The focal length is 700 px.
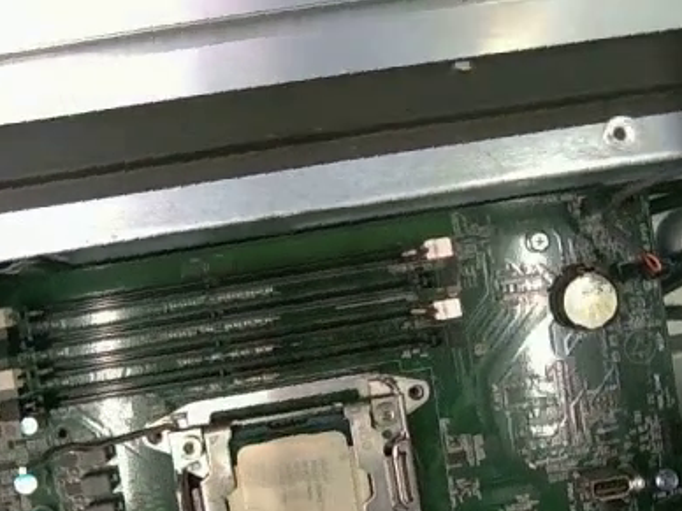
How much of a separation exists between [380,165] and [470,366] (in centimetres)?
16.5

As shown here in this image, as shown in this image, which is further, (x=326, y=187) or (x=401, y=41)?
(x=401, y=41)

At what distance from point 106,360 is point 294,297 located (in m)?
0.070

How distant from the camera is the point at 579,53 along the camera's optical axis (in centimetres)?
10.3

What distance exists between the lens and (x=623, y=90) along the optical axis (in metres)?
0.104

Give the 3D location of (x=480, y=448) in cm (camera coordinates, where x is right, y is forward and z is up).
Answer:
(5.1, 25.1, -7.1)

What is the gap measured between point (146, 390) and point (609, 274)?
171 millimetres

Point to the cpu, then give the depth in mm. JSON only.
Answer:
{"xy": [306, 489], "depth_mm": 237}

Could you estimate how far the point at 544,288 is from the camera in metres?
0.255

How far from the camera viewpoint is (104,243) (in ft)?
0.320

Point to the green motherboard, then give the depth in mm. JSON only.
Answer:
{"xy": [533, 380], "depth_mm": 254}

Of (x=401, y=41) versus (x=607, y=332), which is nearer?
(x=607, y=332)

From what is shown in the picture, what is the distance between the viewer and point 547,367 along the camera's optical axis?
254mm

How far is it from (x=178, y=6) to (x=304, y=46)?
5.1 centimetres

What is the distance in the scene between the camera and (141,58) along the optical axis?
0.888 feet

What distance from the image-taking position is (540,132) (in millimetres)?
103

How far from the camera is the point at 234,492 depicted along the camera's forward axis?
0.776ft

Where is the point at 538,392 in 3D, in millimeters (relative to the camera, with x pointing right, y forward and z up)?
(72, 254, -50)

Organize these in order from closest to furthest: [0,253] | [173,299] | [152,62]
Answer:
1. [0,253]
2. [173,299]
3. [152,62]
